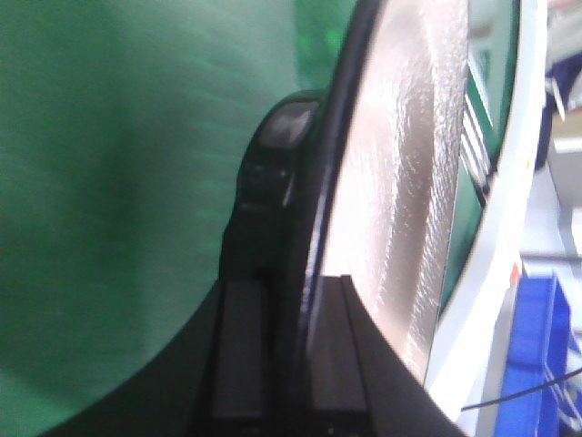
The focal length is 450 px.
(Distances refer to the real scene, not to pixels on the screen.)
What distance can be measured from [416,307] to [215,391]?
19.3cm

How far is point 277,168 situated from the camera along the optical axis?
106 mm

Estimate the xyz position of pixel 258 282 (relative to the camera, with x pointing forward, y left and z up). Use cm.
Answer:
(10.0, 0.5, -1.9)

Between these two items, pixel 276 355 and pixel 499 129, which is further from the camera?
pixel 499 129

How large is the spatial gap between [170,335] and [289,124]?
0.542ft

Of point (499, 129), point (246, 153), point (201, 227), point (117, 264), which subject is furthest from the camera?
point (499, 129)

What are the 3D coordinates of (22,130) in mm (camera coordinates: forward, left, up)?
(190, 108, 29)

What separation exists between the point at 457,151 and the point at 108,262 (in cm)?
19.6

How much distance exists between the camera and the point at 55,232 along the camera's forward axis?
0.20m

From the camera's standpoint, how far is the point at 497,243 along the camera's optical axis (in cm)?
73.0

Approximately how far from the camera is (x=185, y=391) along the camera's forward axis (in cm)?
6.8

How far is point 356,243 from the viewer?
222mm

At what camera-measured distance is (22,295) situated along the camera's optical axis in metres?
0.19

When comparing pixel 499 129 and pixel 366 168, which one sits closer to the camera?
pixel 366 168

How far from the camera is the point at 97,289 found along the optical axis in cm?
21.4

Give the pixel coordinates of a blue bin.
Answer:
(536,364)

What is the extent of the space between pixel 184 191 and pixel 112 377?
10.2 cm

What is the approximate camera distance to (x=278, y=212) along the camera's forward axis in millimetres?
99
